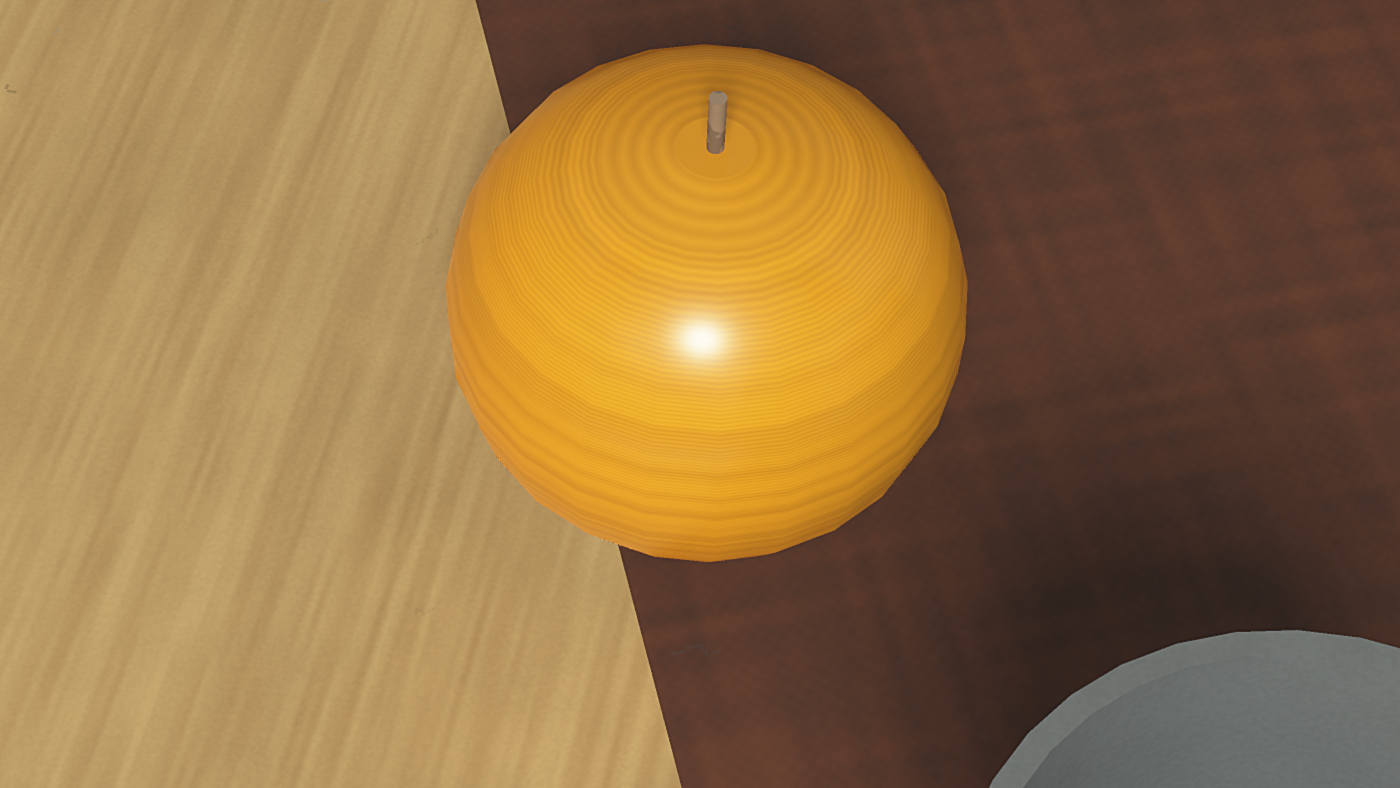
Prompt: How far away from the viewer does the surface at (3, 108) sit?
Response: approx. 43.7 cm

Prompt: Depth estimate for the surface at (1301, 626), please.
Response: approx. 38.5 cm

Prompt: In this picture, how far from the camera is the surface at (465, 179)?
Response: approx. 43.2 cm

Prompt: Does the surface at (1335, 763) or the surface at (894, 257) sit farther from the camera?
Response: the surface at (894, 257)

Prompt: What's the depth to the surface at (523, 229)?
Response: approx. 34.5 cm

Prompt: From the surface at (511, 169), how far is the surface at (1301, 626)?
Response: approx. 14.1 cm

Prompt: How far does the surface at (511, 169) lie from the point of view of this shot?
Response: approx. 35.4 cm

